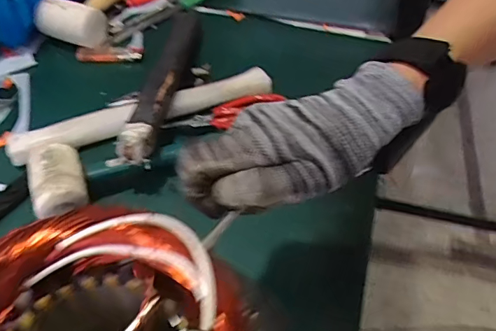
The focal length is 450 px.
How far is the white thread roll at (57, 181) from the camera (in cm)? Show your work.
Opposite edges: (48, 144), (62, 213)
Actual size ≈ 6.7 cm
Size in the image = √((62 − 48)² + (213 − 144)²) = 70 px
Distance from the camera = focal length × actual size / size in the image = 450 × 6.7 / 70 = 43.1 cm
